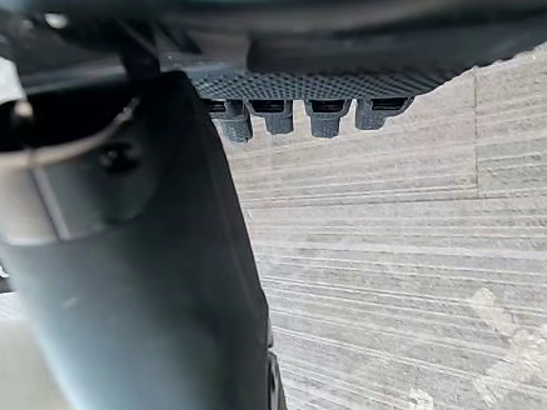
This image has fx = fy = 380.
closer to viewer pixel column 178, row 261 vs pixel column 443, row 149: pixel column 178, row 261
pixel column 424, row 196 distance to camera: 0.618 m
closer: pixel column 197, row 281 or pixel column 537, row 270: pixel column 197, row 281
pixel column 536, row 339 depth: 0.513 m
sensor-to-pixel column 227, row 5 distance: 0.048 m
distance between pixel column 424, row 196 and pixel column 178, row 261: 0.626 m
